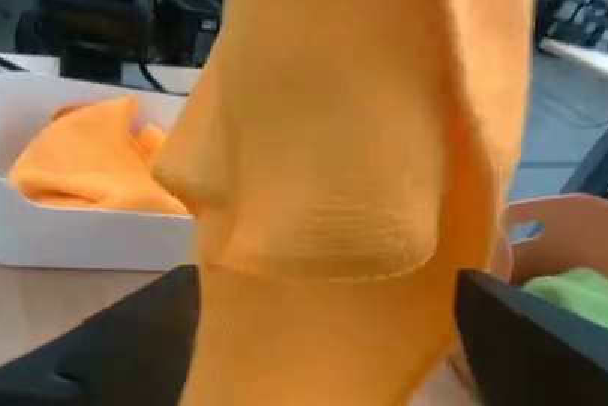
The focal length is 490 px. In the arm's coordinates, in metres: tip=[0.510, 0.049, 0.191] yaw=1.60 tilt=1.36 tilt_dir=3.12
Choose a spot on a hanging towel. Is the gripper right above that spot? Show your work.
Hanging towel: at (343, 152)
Spot straight below the gripper: (331, 281)
Error right in the image ~ -0.002 m
Error up in the image ~ 0.019 m
Image right, in the arm's axes = (cos(yaw), sin(yaw)) = (cos(1.60), sin(1.60)) = (-0.029, 1.000)
Image up, in the arm's axes = (-sin(yaw), cos(yaw)) = (-1.000, -0.029)
Move = error right * image right + error up * image up = -0.002 * (-0.029, 1.000) + 0.019 * (-1.000, -0.029) = (-0.019, -0.003) m
Goal = tip + move = (0.510, 0.049) + (-0.019, -0.003) = (0.491, 0.046) m
Length of the move = sqrt((-0.019)**2 + (-0.003)**2) = 0.019 m
Lined up (within 0.02 m)? 0.019 < 0.02, so yes
